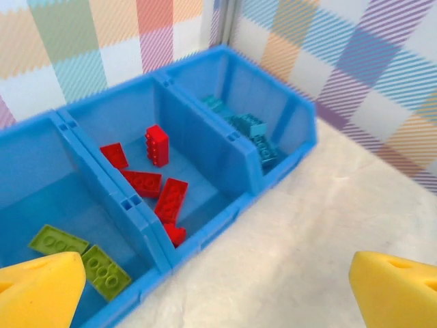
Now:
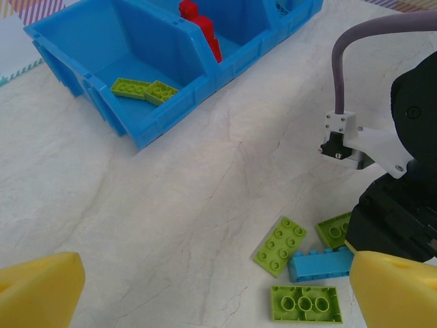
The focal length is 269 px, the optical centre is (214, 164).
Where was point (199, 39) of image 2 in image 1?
[155, 234]
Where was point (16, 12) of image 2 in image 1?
out of view
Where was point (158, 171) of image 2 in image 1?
out of view
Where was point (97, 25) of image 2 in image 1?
[29, 153]
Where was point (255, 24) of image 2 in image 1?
[233, 179]
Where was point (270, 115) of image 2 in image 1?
[235, 315]
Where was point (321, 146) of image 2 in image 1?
moved
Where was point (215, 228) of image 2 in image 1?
out of view
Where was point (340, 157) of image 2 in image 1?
moved
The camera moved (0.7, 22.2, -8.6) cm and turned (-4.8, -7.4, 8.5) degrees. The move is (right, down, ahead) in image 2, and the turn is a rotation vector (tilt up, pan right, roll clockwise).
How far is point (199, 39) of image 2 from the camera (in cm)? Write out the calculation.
In image 1: (155, 234)
Lens distortion: small
With the camera's turn undone = (155, 234) rotated by (4.8, 7.4, -8.5) degrees = (200, 215)
Disparity in y = 215 − 39 = 176 px
Pixels from centre = 215 − 164 = 51 px
Depth = (focal length × move down − pixels from centre × move ahead) / disparity = (269 × 22.2 − 51 × (-8.6)) / 176 = (5971.8 − (-438.6)) / 176 = 6410.4 / 176 = 36.4 cm
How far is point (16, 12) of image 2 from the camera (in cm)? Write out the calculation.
In image 1: out of view, so can't triangulate
Estimated depth ≈ 48.2 cm
